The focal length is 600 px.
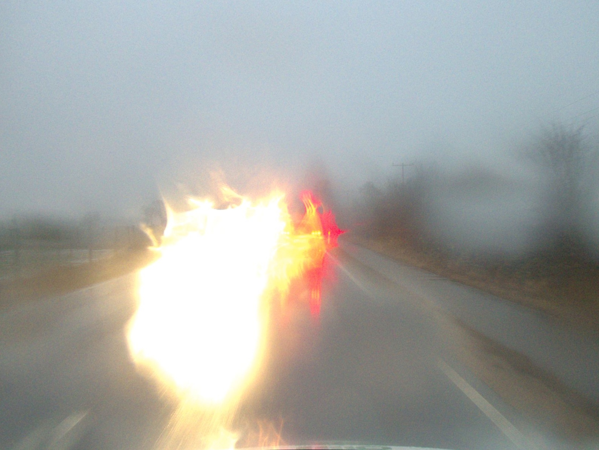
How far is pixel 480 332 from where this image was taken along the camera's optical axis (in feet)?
30.6

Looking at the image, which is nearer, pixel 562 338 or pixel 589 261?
pixel 562 338

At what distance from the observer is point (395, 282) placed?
55.7 ft

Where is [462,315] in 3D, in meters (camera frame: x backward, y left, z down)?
(-11.05, -3.00, 1.59)

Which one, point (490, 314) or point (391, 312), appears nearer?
point (391, 312)

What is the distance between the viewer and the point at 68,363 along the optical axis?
687 centimetres

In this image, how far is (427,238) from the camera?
29582 millimetres

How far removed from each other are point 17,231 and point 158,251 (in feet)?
65.6

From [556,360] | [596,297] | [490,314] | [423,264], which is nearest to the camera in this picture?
[556,360]

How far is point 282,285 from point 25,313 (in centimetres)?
1066

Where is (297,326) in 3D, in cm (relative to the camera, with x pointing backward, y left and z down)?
(-2111, 8, 337)

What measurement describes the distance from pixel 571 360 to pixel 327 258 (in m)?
13.8

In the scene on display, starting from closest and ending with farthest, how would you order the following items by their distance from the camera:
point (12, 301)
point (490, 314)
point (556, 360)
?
point (556, 360)
point (490, 314)
point (12, 301)

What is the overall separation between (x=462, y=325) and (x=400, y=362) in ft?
12.3

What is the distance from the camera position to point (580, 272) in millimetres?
14102

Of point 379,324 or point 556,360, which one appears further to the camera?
point 379,324

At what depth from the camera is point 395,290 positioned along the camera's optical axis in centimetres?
1469

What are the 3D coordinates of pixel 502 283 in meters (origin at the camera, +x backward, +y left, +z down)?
(-17.65, -5.96, 1.63)

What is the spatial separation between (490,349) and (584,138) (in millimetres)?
19577

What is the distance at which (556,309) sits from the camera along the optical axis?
38.6 ft

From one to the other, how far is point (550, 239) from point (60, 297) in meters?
13.5

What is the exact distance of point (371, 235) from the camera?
54037 mm

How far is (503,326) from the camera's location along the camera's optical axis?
1004cm
